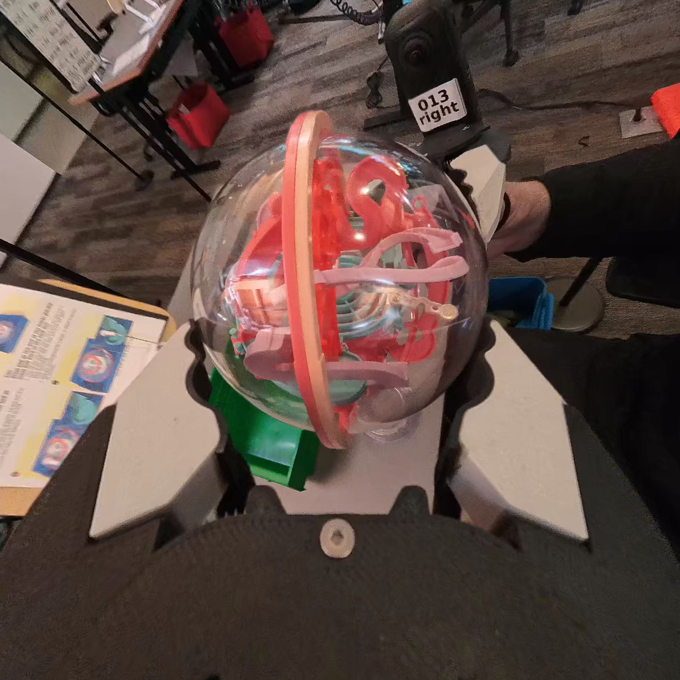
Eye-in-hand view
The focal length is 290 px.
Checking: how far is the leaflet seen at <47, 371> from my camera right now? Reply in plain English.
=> The camera is separated from the leaflet seen at <47, 371> by 0.439 m.
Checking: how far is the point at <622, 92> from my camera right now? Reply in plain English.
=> The camera is separated from the point at <622, 92> by 1.275 m.
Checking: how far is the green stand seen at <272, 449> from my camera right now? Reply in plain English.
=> The camera is separated from the green stand seen at <272, 449> by 0.543 m.
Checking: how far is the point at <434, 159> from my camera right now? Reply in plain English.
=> The camera is separated from the point at <434, 159> by 0.217 m.
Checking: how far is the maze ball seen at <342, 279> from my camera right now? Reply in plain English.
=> The camera is separated from the maze ball seen at <342, 279> by 0.096 m.
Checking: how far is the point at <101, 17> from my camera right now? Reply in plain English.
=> The camera is separated from the point at <101, 17> by 2.320 m.
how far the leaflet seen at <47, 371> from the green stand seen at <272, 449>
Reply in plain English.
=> A straight line from the leaflet seen at <47, 371> to the green stand seen at <272, 449> would be 0.373 m long.
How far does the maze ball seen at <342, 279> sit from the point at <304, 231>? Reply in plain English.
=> The segment joining the point at <304, 231> and the maze ball seen at <342, 279> has a length of 0.019 m.
